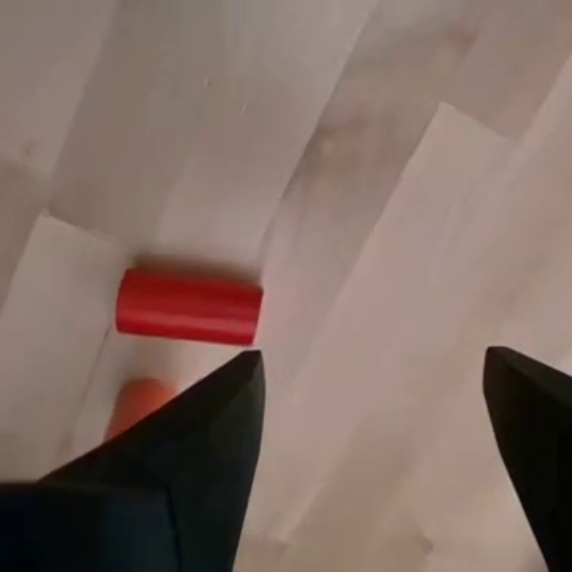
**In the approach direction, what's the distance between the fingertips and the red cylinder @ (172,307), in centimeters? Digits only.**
10.9

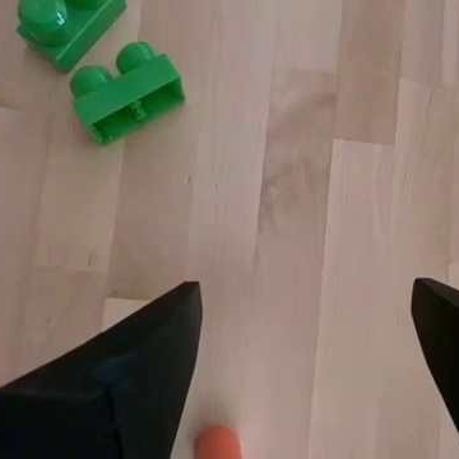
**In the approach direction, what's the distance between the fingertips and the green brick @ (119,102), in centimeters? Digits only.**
15.4

